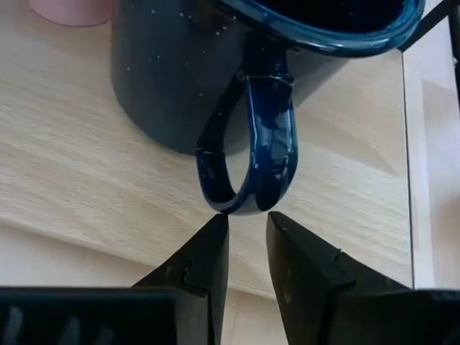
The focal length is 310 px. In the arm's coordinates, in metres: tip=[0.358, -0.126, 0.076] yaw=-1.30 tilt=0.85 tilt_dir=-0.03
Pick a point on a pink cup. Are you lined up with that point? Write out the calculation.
Pink cup: at (85, 15)
Where the gripper would land, going straight down: (241, 229)
Error right in the picture ≈ -0.074 m
Error up in the picture ≈ 0.120 m
Picture right, in the arm's axes = (cos(yaw), sin(yaw)) = (cos(-1.30), sin(-1.30)) = (0.267, -0.964)
Picture up, in the arm's axes = (-sin(yaw), cos(yaw)) = (0.964, 0.267)
Move = error right · picture right + error up · picture up = -0.074 · (0.267, -0.964) + 0.120 · (0.964, 0.267) = (0.096, 0.103) m
Target = tip + move = (0.358, -0.126) + (0.096, 0.103) = (0.454, -0.023) m
Distance to move = √(0.096² + 0.103²) = 0.141 m
Lined up (within 0.02 m)? 0.141 ≥ 0.02, so no
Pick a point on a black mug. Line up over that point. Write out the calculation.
Black mug: at (221, 60)
Where the gripper would land, going straight down: (241, 229)
Error right in the picture ≈ -0.021 m
Error up in the picture ≈ 0.038 m
Picture right, in the arm's axes = (cos(yaw), sin(yaw)) = (cos(-1.30), sin(-1.30)) = (0.267, -0.964)
Picture up, in the arm's axes = (-sin(yaw), cos(yaw)) = (0.964, 0.267)
Move = error right · picture right + error up · picture up = -0.021 · (0.267, -0.964) + 0.038 · (0.964, 0.267) = (0.031, 0.030) m
Target = tip + move = (0.358, -0.126) + (0.031, 0.030) = (0.389, -0.096) m
Distance to move = √(0.031² + 0.030²) = 0.043 m
Lined up to begin with (within 0.02 m)? 0.043 ≥ 0.02, so no
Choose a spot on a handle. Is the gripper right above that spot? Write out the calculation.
Handle: at (264, 81)
Where the gripper would land, going straight down: (241, 229)
Error right in the picture ≈ -0.010 m, after correcting for the viewing angle (in raw pixels, the point is right of the landing spot)
Error up in the picture ≈ 0.029 m
Picture right, in the arm's axes = (cos(yaw), sin(yaw)) = (cos(-1.30), sin(-1.30)) = (0.267, -0.964)
Picture up, in the arm's axes = (-sin(yaw), cos(yaw)) = (0.964, 0.267)
Move = error right · picture right + error up · picture up = -0.010 · (0.267, -0.964) + 0.029 · (0.964, 0.267) = (0.025, 0.017) m
Target = tip + move = (0.358, -0.126) + (0.025, 0.017) = (0.383, -0.109) m
Distance to move = √(0.025² + 0.017²) = 0.030 m
Lined up (within 0.02 m)? 0.030 ≥ 0.02, so no
